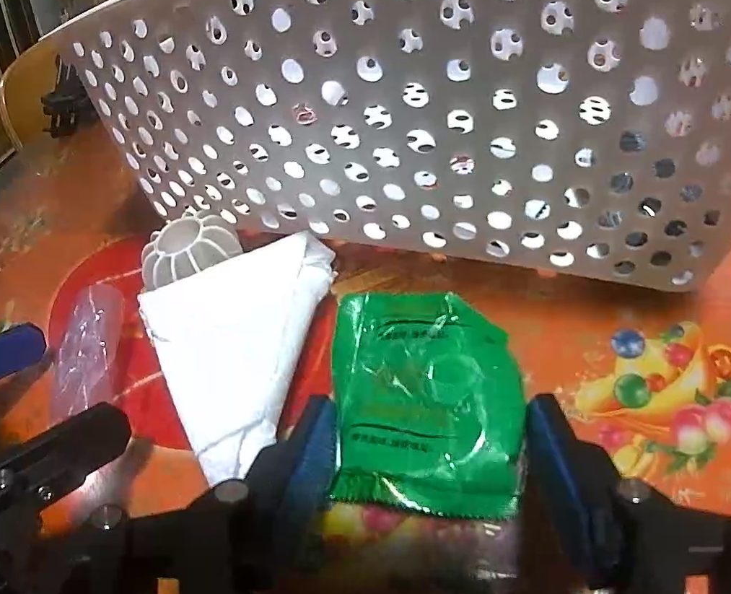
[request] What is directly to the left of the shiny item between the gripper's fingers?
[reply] A white folded, cone-shaped item is to its left.
[request] Give the 3D distance separating the point at [103, 309] and the green packet seen at [429, 386]. (Unit: millimeters) Answer in JSON.
[reply] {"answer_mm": 171}
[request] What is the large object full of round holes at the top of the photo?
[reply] A plastic basket
[request] What's the z-distance of the point at [593, 299] from the camera (millimeters)? Answer in JSON.
[reply] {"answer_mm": 155}
[request] Judging from the image, how far is the white perforated basket seen at [436, 119] from the spot seen at [234, 343] (millimeters)? Answer in JSON.
[reply] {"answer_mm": 91}
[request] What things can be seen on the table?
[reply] Basket, green packet, white folded item, ribbed round object, clear plastic piece
